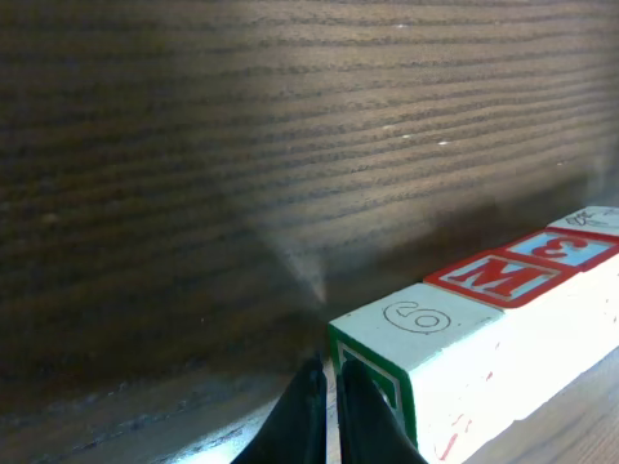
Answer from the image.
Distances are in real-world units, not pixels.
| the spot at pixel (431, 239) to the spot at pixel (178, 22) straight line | 8.2 centimetres |
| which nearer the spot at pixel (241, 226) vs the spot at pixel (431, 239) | The spot at pixel (241, 226) |
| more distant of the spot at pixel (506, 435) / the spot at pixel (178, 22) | The spot at pixel (506, 435) |
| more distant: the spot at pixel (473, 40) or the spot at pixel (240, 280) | The spot at pixel (473, 40) |
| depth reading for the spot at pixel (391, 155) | 10.5 centimetres |
